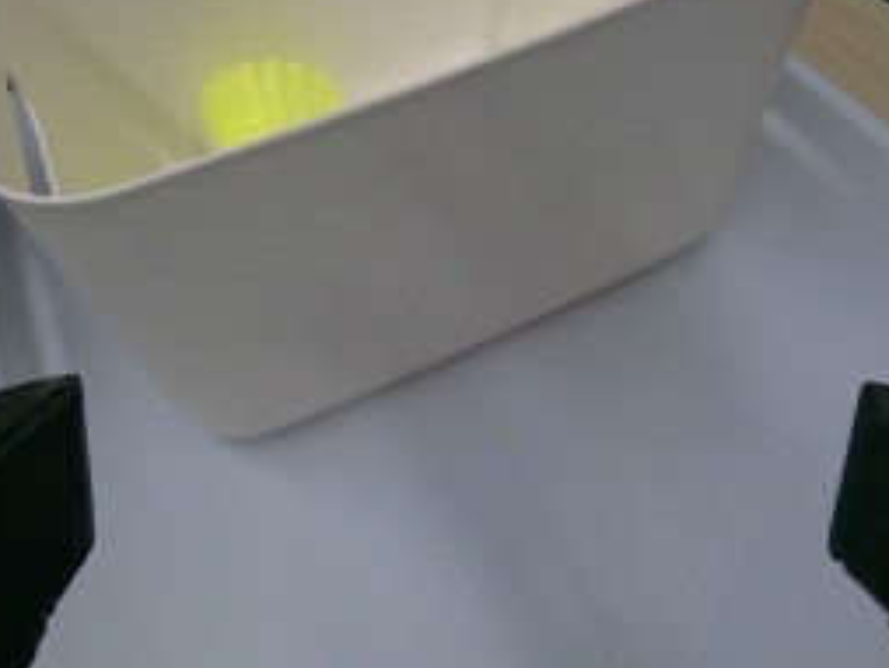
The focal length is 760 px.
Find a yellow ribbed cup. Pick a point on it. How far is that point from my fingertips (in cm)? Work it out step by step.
Where the fingertips would meet: pixel (444, 387), depth ≈ 11.2 cm
Yellow ribbed cup: pixel (267, 99), depth ≈ 33.2 cm
Forward = object depth − fingertip depth = 33.2 − 11.2 = 22.0 cm
Right of the fingertips ≈ -5.9 cm
Down from the fingertips ≈ -11.3 cm
Straight-line distance = √(forward² + right² + down²) = √(22.0² + (-5.9)² + (-11.3)²) = 25.4 cm
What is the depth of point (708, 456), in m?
0.28
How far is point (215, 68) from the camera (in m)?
0.36
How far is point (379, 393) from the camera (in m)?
0.31
